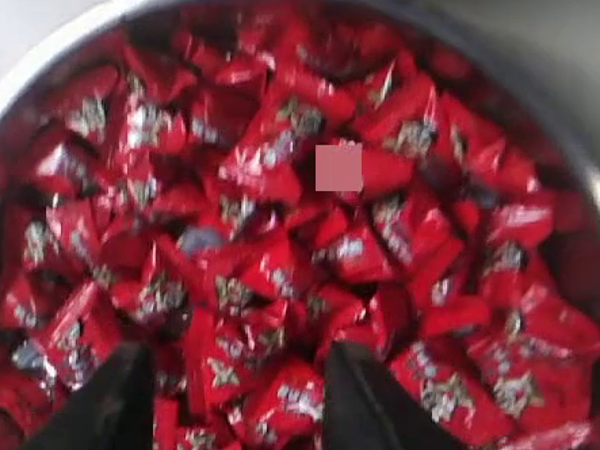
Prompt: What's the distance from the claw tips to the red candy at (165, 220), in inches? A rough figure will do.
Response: about 5in

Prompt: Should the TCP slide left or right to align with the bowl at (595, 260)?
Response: right

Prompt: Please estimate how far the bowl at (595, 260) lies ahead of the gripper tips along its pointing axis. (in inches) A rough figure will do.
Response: about 3in

